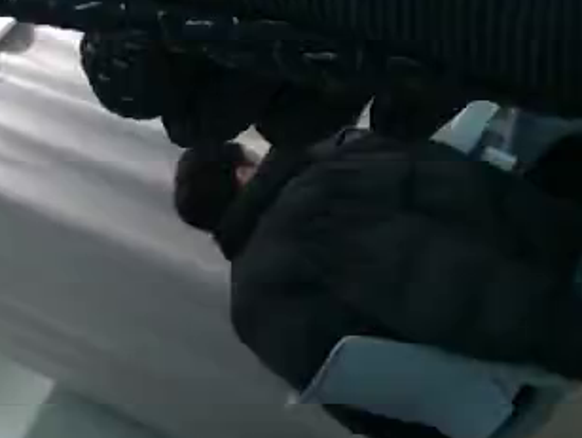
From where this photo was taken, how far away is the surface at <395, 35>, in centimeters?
The camera is 6.8 centimeters from the surface at <395, 35>.
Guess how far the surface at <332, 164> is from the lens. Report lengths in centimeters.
112.6 centimeters, roughly.
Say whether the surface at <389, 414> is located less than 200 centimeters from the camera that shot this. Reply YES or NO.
YES
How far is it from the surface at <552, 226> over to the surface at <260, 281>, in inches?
Best guess: 16.6 inches.
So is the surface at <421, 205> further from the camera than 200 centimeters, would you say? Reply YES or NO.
NO
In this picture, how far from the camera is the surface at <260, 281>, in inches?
Roughly 42.4 inches from the viewpoint.
